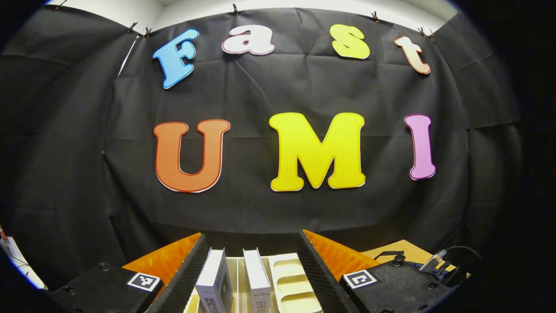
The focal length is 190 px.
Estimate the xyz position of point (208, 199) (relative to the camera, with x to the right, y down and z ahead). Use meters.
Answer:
(-0.237, 0.169, 0.583)

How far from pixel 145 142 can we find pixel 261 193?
1.676ft

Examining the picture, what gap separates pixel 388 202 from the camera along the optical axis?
604mm

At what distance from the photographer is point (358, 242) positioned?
0.602 metres

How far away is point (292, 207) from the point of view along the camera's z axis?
0.597m

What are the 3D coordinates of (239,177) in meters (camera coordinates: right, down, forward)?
(-0.125, 0.079, 0.597)

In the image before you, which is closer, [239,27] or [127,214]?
[127,214]

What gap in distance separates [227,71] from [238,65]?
0.052 metres

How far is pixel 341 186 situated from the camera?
0.603 meters

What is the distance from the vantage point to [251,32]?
663mm

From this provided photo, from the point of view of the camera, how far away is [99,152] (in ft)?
1.701

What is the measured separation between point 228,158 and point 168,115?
0.329 meters

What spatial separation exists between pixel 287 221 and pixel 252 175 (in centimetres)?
21.8

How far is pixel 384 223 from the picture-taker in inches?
23.88

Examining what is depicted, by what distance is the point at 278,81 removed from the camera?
2.084 feet

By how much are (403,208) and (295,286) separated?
0.583m

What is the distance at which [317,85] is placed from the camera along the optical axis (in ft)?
2.074

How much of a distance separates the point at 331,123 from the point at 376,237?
551 mm

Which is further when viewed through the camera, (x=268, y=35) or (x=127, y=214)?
(x=268, y=35)

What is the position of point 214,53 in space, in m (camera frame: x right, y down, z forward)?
(-0.260, -0.514, 0.647)
